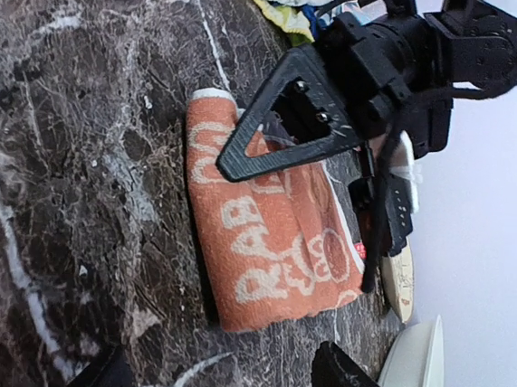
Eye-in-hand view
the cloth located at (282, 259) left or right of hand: Right.
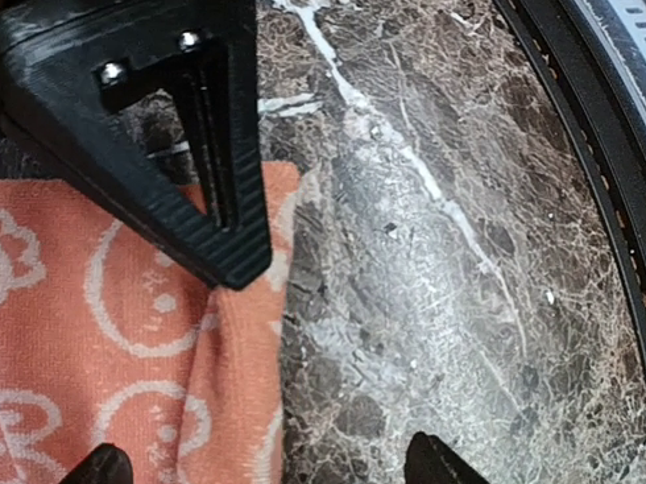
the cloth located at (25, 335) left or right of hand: Left.
